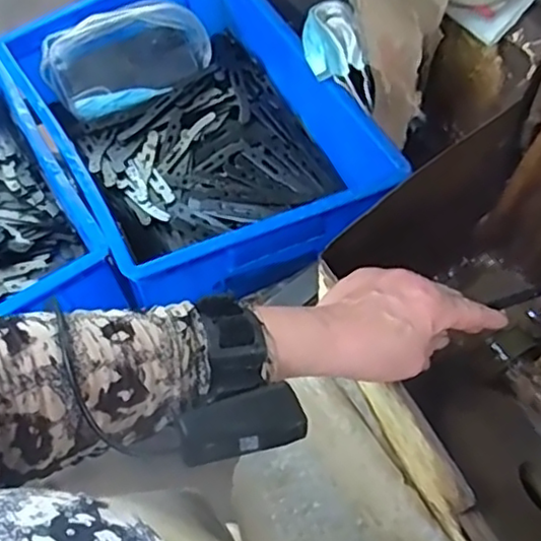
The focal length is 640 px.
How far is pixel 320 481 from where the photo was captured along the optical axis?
59.5cm

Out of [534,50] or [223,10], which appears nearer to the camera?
[534,50]

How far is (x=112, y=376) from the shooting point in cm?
32.7

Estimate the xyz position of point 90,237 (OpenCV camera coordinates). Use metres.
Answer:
(-0.176, -0.033, 0.618)

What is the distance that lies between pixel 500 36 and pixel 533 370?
11.53 inches

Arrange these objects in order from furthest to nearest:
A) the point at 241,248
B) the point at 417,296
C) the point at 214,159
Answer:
the point at 214,159 > the point at 241,248 > the point at 417,296

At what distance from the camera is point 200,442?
13.59 inches

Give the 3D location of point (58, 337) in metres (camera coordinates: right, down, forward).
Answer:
(-0.109, 0.034, 0.320)

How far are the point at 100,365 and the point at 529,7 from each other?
46.1 centimetres

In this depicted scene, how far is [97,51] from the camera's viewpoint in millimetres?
812

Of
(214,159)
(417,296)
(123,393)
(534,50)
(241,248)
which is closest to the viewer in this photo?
(123,393)

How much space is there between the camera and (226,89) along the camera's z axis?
837 mm

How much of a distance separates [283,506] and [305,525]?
1.31 inches

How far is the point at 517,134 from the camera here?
58.5cm

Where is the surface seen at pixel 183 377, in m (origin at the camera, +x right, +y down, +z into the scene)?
(-0.049, 0.060, 0.352)

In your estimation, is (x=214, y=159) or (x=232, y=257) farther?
(x=214, y=159)

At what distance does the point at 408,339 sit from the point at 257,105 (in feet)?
1.61

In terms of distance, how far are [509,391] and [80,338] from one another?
1.459 feet

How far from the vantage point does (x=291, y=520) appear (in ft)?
1.95

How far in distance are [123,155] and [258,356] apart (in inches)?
19.07

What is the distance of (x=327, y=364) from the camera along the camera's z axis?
0.40 meters

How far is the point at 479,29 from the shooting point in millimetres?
554

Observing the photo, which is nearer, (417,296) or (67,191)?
(417,296)
